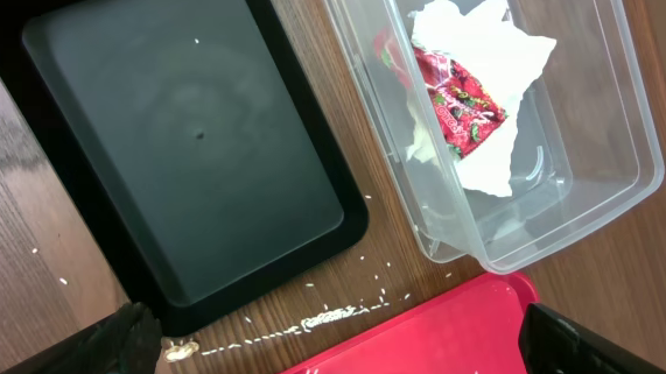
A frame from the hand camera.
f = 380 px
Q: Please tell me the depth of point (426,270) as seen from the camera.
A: Looks like 37 centimeters.
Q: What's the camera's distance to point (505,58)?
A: Somewhere near 34 centimeters.
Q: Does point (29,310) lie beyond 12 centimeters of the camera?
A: Yes
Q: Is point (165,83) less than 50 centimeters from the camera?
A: Yes
